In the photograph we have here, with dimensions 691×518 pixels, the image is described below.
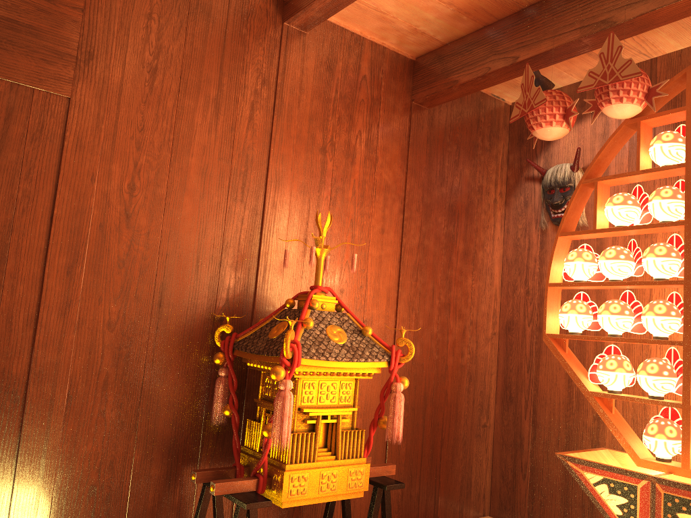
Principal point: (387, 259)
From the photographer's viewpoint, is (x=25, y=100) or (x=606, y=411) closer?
(x=25, y=100)

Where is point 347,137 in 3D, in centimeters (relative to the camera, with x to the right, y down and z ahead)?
(-20, -60, 294)

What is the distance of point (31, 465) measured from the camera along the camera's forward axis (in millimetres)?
2021

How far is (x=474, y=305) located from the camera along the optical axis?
3.46 metres

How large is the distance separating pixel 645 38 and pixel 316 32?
1584mm

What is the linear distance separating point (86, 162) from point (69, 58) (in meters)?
0.38

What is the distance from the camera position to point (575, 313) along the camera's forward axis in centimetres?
249

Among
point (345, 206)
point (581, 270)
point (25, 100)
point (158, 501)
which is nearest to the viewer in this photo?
point (25, 100)

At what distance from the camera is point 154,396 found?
230 cm

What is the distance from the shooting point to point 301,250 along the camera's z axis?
9.00 ft

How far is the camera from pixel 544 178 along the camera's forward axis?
3.40 m

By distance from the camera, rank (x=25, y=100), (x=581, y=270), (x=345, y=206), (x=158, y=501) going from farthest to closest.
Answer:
1. (x=345, y=206)
2. (x=581, y=270)
3. (x=158, y=501)
4. (x=25, y=100)

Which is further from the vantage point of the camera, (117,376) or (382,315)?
(382,315)

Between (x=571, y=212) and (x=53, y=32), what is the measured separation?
7.01 ft

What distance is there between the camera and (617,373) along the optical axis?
7.60ft

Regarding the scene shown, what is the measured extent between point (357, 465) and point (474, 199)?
70.4 inches

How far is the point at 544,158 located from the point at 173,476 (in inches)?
101

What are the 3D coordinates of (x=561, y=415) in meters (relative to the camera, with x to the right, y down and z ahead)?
(0.93, 0.83, 3.18)

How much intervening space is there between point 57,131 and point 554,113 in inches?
73.6

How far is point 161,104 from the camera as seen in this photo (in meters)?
2.37

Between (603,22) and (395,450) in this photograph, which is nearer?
(603,22)

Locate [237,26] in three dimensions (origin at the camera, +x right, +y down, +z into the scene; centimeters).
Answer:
(-65, -101, 260)

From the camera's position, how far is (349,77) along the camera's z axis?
297 cm
